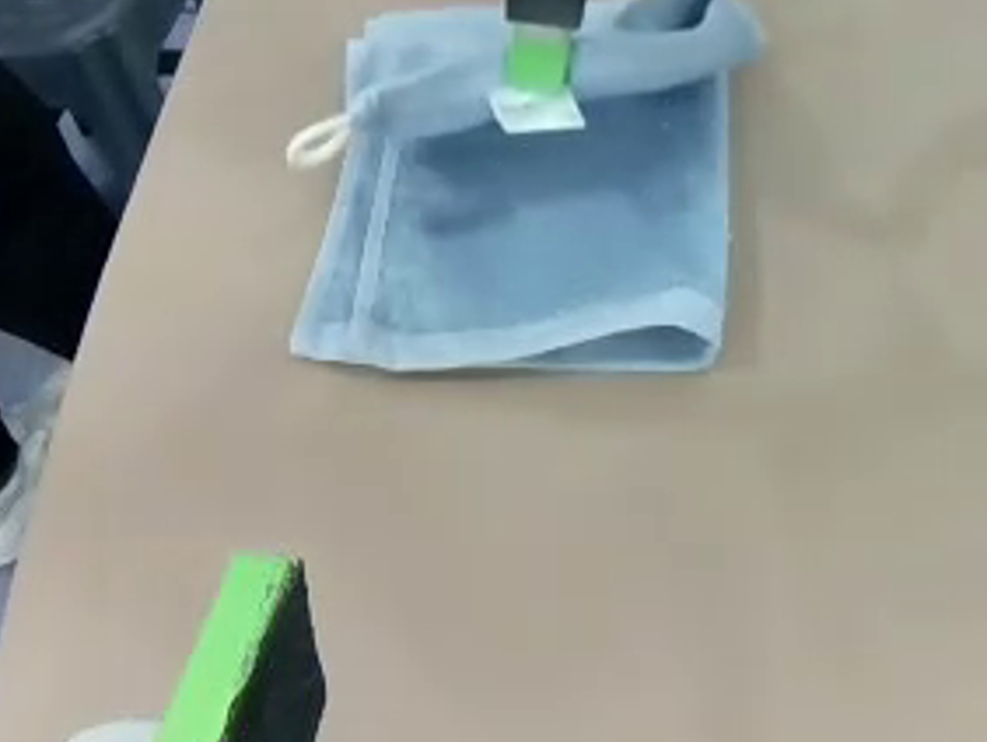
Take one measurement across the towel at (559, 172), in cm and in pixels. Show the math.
Actual size ≈ 17.8 cm
Edges: (346, 143), (724, 195)
Apparent size = √((724 − 346)² + (195 − 143)²) = 382 px
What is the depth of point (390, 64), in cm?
60.6
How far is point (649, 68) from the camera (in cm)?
56.8
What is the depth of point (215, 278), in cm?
53.2
